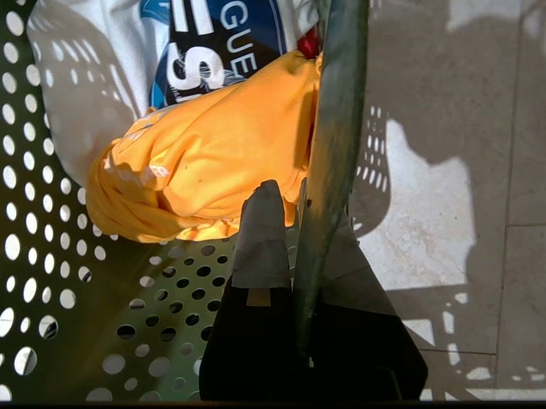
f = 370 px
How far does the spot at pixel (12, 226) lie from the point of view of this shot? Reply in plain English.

The camera is 19 centimeters from the spot at pixel (12, 226).

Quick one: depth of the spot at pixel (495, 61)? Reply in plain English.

The spot at pixel (495, 61) sits about 43 centimeters away.

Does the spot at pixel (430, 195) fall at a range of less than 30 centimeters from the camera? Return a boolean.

false

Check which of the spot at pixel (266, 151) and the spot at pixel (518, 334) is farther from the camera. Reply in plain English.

The spot at pixel (518, 334), it's more distant.

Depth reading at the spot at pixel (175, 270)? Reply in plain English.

Somewhere near 26 centimeters.

